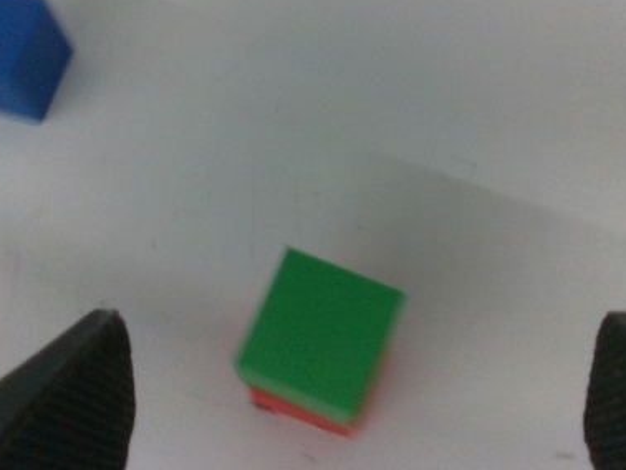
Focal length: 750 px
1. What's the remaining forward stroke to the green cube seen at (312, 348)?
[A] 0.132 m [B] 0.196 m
[A]
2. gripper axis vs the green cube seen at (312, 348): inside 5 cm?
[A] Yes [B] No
[B]
